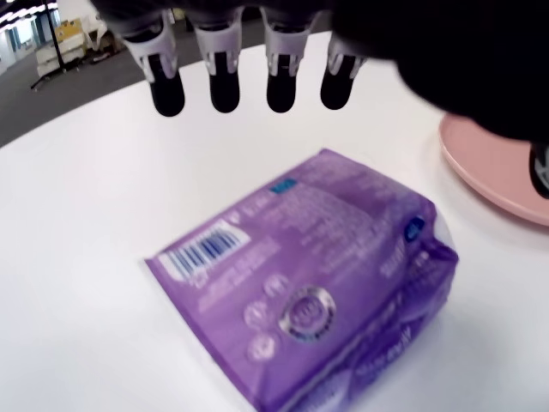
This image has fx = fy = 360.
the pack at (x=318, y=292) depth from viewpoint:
121 millimeters
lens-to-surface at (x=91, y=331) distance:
203 millimeters
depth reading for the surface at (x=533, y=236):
203 millimeters
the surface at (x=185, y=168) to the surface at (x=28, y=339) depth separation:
141 millimeters
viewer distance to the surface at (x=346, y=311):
118 millimeters
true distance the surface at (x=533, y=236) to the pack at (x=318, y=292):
194 millimeters
